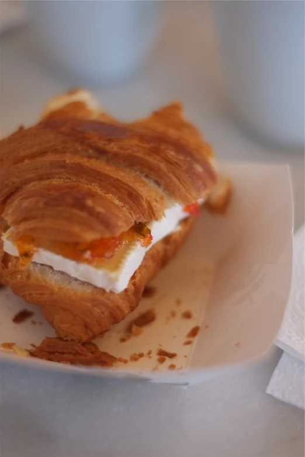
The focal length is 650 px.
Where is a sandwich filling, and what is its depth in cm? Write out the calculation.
Position in the image: (103, 252)
Edge pixels: (4, 250), (197, 212)
Span in the image = √((197 − 4)² + (250 − 212)²) = 197 px
Physical span ≈ 9.4 cm
Distance = focal length × physical span / span in the image = 650 × 9.4 / 197 = 31.0 cm
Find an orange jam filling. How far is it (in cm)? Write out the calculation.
Position in the image: (87, 249)
Edge pixels: (18, 251), (151, 241)
Span in the image = √((151 − 18)² + (251 − 241)²) = 133 px
Physical span ≈ 6.3 cm
Distance = focal length × physical span / span in the image = 650 × 6.3 / 133 = 30.8 cm
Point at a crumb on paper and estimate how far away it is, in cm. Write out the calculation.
Position in the image: (72, 353)
Edge pixels: (31, 349), (117, 359)
Span in the image = √((117 − 31)² + (359 − 349)²) = 87 px
Physical span ≈ 4.0 cm
Distance = focal length × physical span / span in the image = 650 × 4.0 / 87 = 29.9 cm
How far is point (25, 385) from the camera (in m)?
0.324
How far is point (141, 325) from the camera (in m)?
0.343
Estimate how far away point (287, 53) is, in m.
0.388
